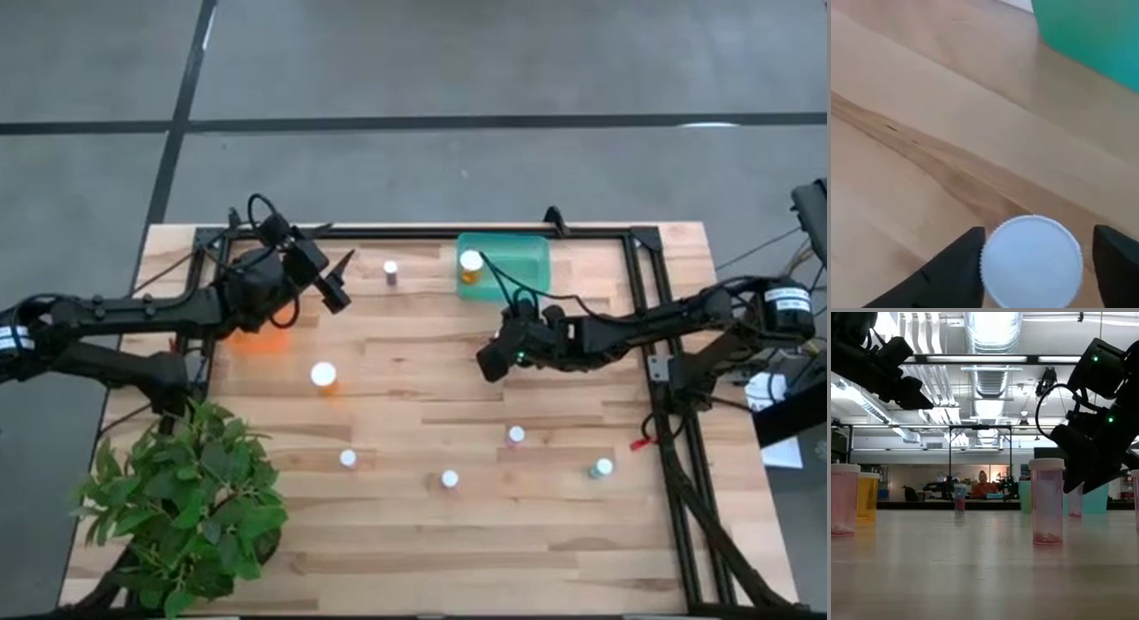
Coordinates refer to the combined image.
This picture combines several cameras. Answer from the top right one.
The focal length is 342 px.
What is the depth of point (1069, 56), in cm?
17.8
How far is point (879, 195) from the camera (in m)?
0.16
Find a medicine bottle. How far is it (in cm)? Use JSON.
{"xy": [1032, 266], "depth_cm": 8.9}
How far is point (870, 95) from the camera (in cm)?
18.4
